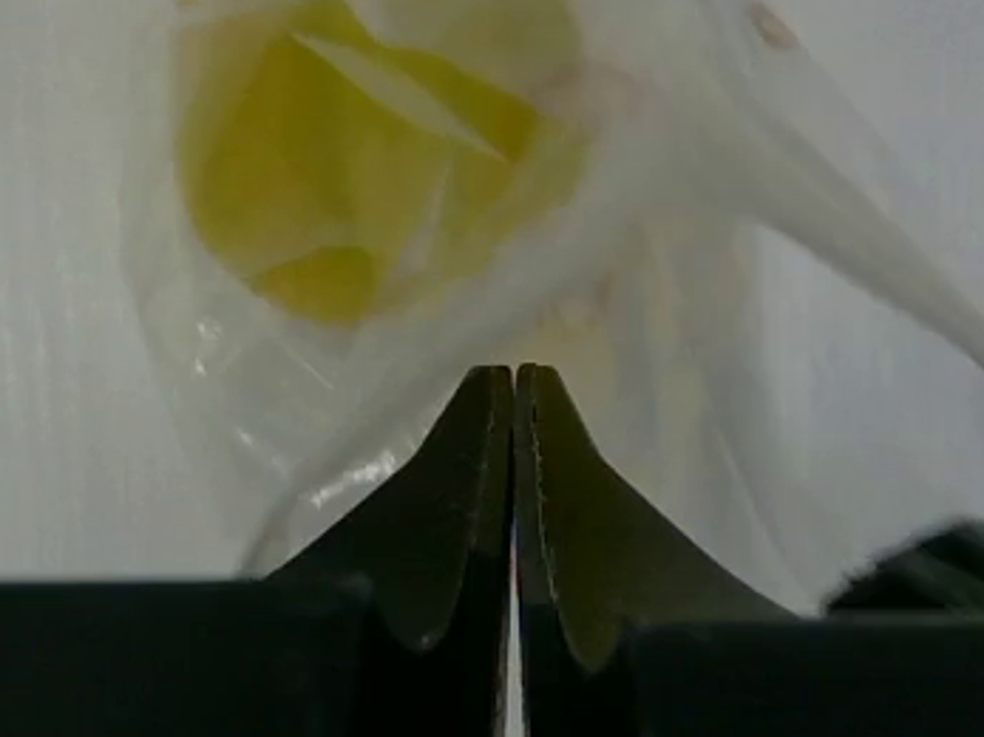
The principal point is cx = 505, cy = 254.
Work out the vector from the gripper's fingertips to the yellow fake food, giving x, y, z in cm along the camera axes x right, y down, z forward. (-2.2, -5.6, 4.1)
